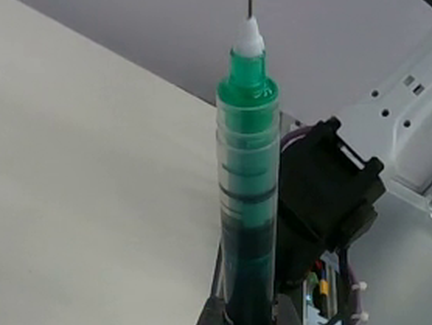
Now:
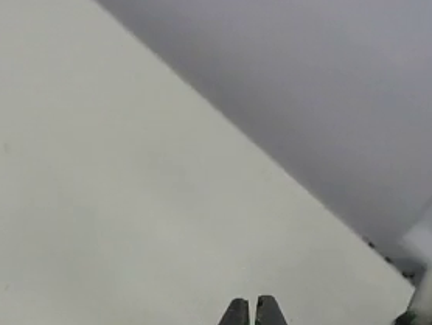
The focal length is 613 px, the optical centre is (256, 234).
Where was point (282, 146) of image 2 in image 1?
[60, 8]
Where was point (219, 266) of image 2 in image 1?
[20, 131]
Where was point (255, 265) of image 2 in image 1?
[63, 124]
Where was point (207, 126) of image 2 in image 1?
out of view
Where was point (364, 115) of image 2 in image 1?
out of view
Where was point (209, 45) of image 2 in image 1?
out of view
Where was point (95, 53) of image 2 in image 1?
out of view
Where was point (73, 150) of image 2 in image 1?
out of view
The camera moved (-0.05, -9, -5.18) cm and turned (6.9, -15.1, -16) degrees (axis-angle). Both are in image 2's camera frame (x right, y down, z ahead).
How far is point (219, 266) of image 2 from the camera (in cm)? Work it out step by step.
Match in image 1: (20, 131)
Lens distortion: small
With the camera's turn undone = (20, 131) rotated by (-6.9, 15.1, 16) degrees = (217, 174)
Disparity in y = 174 - 266 = -92 px
Pixels from centre = 174 - 234 = -60 px
Depth = (focal length * move down - pixels from centre * move ahead) / disparity = (613 * (-9) - (-60) * (-5.18)) / (-92) = (-5517 - 310.8) / (-92) = -5827.8 / (-92) = 63.3 cm
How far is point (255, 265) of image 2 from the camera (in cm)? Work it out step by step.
Match in image 1: (63, 124)
Lens distortion: small
With the camera's turn undone = (63, 124) rotated by (-6.9, 15.1, 16) degrees = (256, 177)
Disparity in y = 177 - 265 = -88 px
Pixels from centre = 177 - 234 = -57 px
Depth = (focal length * move down - pixels from centre * move ahead) / disparity = (613 * (-9) - (-57) * (-5.18)) / (-88) = (-5517 - 295.26) / (-88) = -5812.26 / (-88) = 66.0 cm
